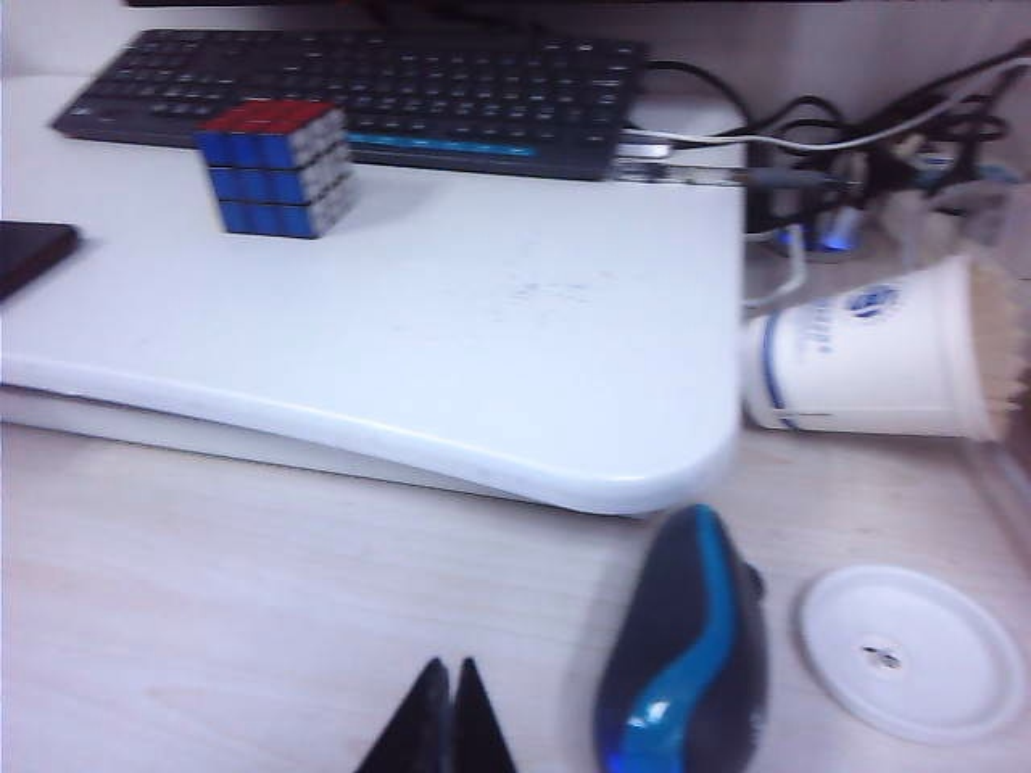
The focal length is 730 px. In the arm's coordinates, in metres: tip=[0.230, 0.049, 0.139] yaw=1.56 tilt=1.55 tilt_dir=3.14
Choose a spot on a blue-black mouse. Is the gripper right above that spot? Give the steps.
Blue-black mouse: pixel (682, 693)
Spot straight below the gripper: below the image
Error right in the image ≈ 0.044 m
Error up in the image ≈ 0.054 m
Image right, in the arm's axes = (cos(yaw), sin(yaw)) = (cos(1.56), sin(1.56)) = (0.011, 1.000)
Image up, in the arm's axes = (-sin(yaw), cos(yaw)) = (-1.000, 0.011)
Move = error right · image right + error up · image up = 0.044 · (0.011, 1.000) + 0.054 · (-1.000, 0.011) = (-0.054, 0.045) m
Goal = tip + move = (0.230, 0.049) + (-0.054, 0.045) = (0.176, 0.094) m
Length of the move = √((-0.054)² + 0.045²) = 0.070 m
Lined up (within 0.02 m)? 0.070 ≥ 0.02, so no
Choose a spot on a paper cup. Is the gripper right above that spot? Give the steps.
Paper cup: pixel (875, 358)
Spot straight below the gripper: below the image
Error right in the image ≈ 0.140 m
Error up in the image ≈ 0.194 m
Image right, in the arm's axes = (cos(yaw), sin(yaw)) = (cos(1.56), sin(1.56)) = (0.011, 1.000)
Image up, in the arm's axes = (-sin(yaw), cos(yaw)) = (-1.000, 0.011)
Move = error right · image right + error up · image up = 0.140 · (0.011, 1.000) + 0.194 · (-1.000, 0.011) = (-0.192, 0.142) m
Goal = tip + move = (0.230, 0.049) + (-0.192, 0.142) = (0.038, 0.191) m
Length of the move = √((-0.192)² + 0.142²) = 0.239 m
Lined up (within 0.02 m)? 0.239 ≥ 0.02, so no
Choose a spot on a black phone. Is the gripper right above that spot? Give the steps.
Black phone: pixel (29, 245)
Spot straight below the gripper: below the image
Error right in the image ≈ -0.262 m
Error up in the image ≈ 0.299 m
Image right, in the arm's axes = (cos(yaw), sin(yaw)) = (cos(1.56), sin(1.56)) = (0.011, 1.000)
Image up, in the arm's axes = (-sin(yaw), cos(yaw)) = (-1.000, 0.011)
Move = error right · image right + error up · image up = -0.262 · (0.011, 1.000) + 0.299 · (-1.000, 0.011) = (-0.302, -0.259) m
Goal = tip + move = (0.230, 0.049) + (-0.302, -0.259) = (-0.072, -0.210) m
Length of the move = √((-0.302)² + (-0.259)²) = 0.398 m
Lined up (within 0.02 m)? 0.398 ≥ 0.02, so no
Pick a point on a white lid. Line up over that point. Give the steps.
White lid: pixel (910, 656)
Spot straight below the gripper: below the image
Error right in the image ≈ 0.135 m
Error up in the image ≈ 0.105 m
Image right, in the arm's axes = (cos(yaw), sin(yaw)) = (cos(1.56), sin(1.56)) = (0.011, 1.000)
Image up, in the arm's axes = (-sin(yaw), cos(yaw)) = (-1.000, 0.011)
Move = error right · image right + error up · image up = 0.135 · (0.011, 1.000) + 0.105 · (-1.000, 0.011) = (-0.104, 0.136) m
Goal = tip + move = (0.230, 0.049) + (-0.104, 0.136) = (0.126, 0.185) m
Length of the move = √((-0.104)² + 0.136²) = 0.171 m
Lined up already (within 0.02 m)? 0.171 ≥ 0.02, so no
